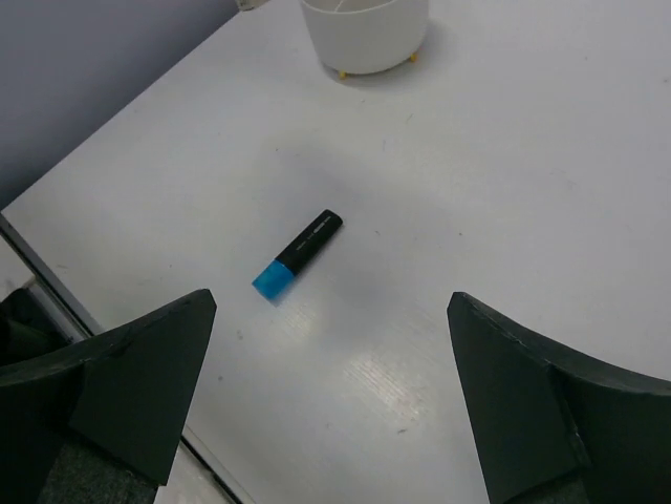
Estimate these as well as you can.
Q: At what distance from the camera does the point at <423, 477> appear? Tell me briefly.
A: About 29.2 centimetres from the camera.
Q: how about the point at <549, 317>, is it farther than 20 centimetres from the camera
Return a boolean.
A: true
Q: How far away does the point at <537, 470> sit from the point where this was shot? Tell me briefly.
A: Somewhere near 8.0 centimetres.
